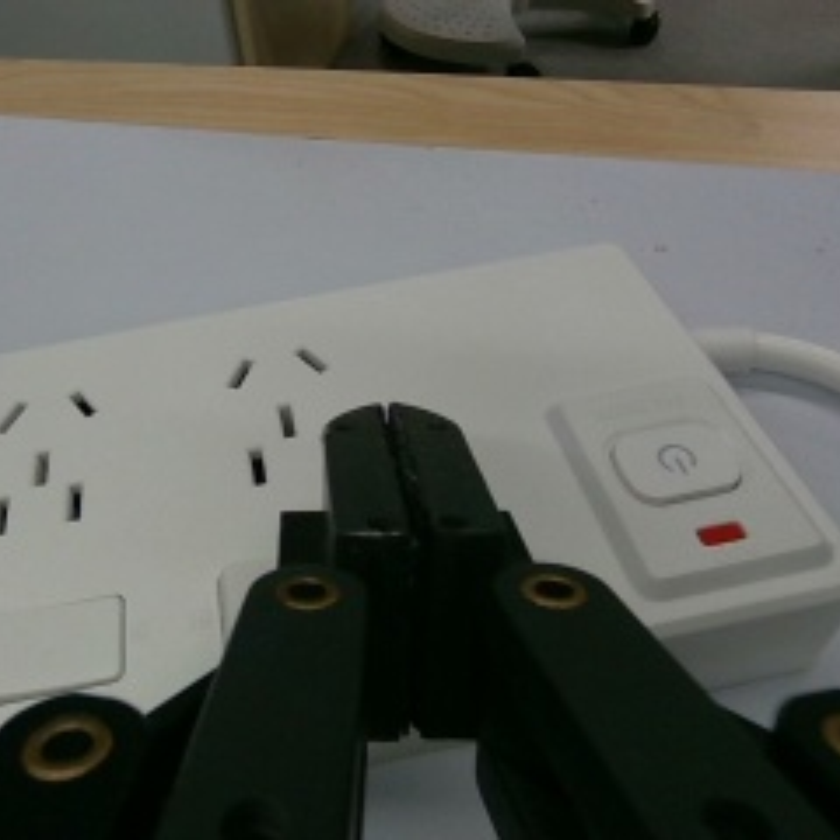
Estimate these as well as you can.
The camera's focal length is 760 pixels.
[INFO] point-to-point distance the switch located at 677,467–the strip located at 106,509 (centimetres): 9.1
